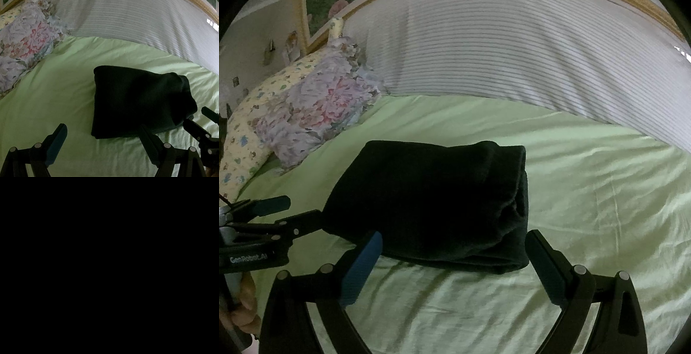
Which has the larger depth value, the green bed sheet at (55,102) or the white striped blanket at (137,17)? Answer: The white striped blanket
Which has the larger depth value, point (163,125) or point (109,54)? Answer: Point (109,54)
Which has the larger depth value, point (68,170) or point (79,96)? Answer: Point (79,96)
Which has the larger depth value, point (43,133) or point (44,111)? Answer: Point (44,111)
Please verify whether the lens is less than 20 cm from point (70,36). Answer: No
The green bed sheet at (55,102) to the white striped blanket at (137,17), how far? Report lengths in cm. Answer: 41.0 cm
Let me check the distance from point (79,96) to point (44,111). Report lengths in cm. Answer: 9.1 cm
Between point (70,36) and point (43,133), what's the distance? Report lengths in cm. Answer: 41.2 cm
